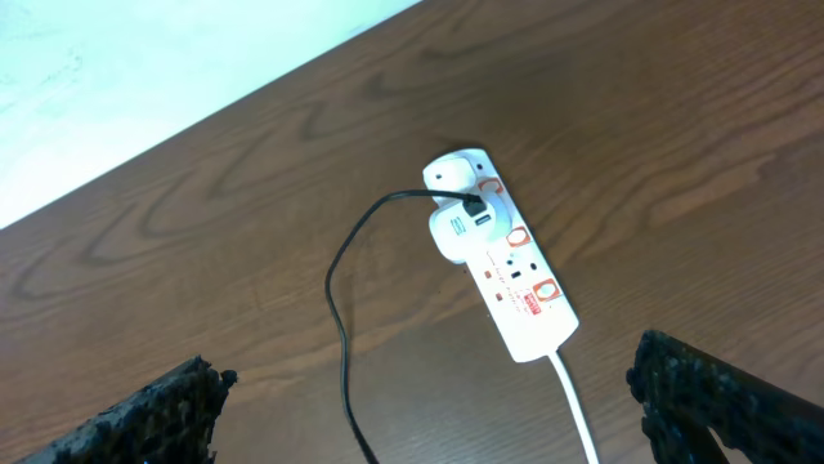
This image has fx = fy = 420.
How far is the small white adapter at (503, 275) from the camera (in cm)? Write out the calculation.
True size ≈ 27.6 cm
Edges: (438, 157), (587, 424)
Size in pixels = √((587 − 438)² + (424 − 157)²) = 306 px
Distance = focal length × true size ÷ size in pixels = 420 × 27.6 ÷ 306 = 37.9 cm
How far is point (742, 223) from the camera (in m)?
0.368
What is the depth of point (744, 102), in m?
0.393
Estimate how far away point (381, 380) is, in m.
0.409
